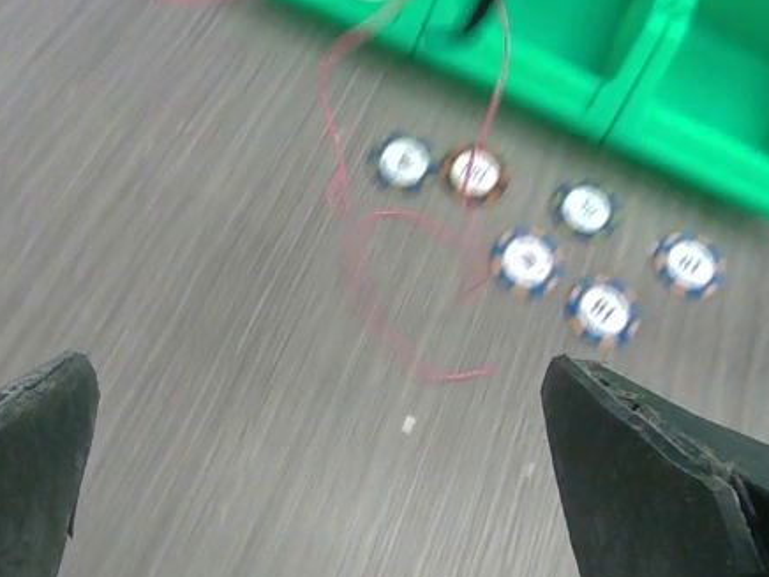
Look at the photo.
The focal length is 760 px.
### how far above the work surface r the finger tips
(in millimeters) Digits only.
214

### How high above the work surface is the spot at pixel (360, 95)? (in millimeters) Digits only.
0

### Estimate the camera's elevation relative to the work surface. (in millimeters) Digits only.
354

